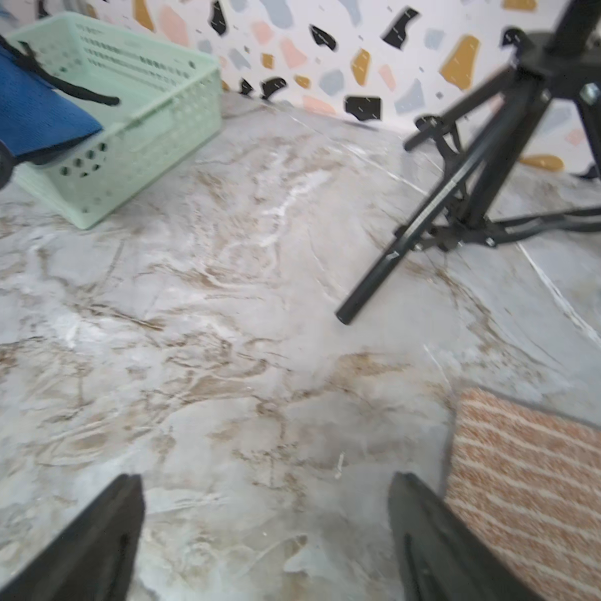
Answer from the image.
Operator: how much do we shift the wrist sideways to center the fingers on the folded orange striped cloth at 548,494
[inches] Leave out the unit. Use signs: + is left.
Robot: -7
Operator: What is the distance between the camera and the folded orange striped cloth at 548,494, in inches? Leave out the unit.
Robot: 8
